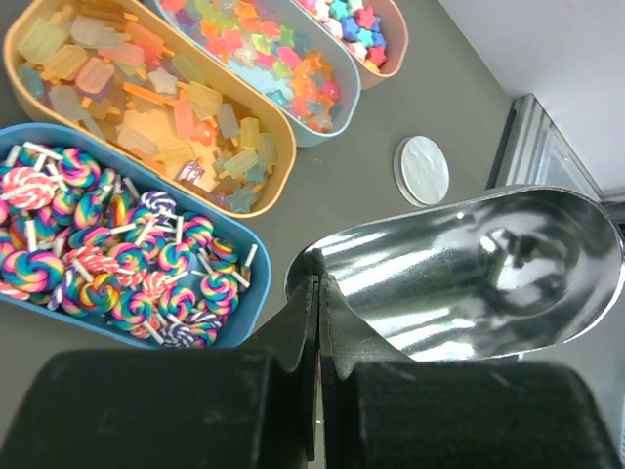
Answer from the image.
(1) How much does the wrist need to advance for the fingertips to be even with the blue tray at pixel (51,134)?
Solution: 10.9 cm
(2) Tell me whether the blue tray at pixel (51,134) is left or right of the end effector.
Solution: left
